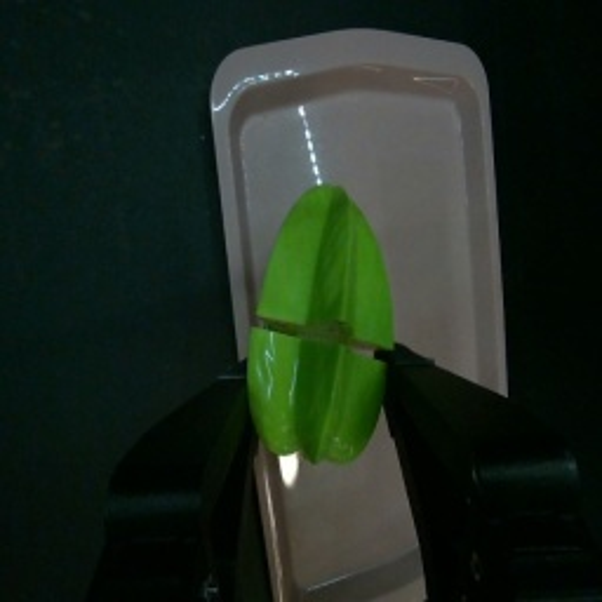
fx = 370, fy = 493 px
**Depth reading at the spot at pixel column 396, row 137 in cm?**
18.5 cm

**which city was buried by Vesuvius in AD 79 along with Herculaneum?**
Pompeii

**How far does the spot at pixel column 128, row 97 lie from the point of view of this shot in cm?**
15.0 cm

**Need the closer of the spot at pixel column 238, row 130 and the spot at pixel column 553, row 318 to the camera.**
the spot at pixel column 238, row 130

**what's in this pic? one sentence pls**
A black two-fingered gripper is holding a shiny green toy starfruit, split across the middle, above a pale rectangular tray.

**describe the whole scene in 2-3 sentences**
The view looks down at a long pale tray with rounded corners on a dark surface. Two black gripper fingers come in from the bottom and hold a bright green ribbed object that looks like a toy starfruit with a cut across it. The lighting is dim, with a few bright reflections on the tray.

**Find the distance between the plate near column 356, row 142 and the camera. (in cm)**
17.9 cm

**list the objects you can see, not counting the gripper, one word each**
starfruit, tray

